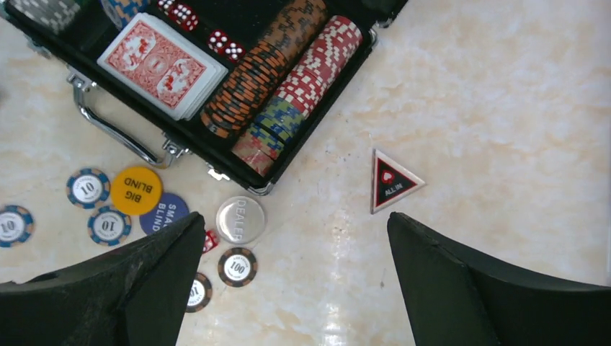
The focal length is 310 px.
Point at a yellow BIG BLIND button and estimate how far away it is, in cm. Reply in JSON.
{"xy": [136, 189], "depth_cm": 30.6}
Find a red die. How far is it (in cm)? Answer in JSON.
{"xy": [183, 16], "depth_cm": 30.4}
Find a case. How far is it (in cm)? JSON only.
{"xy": [241, 17], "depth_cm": 32.7}
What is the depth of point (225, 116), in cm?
28.4
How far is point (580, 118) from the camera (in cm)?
37.9
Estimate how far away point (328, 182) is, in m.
0.336
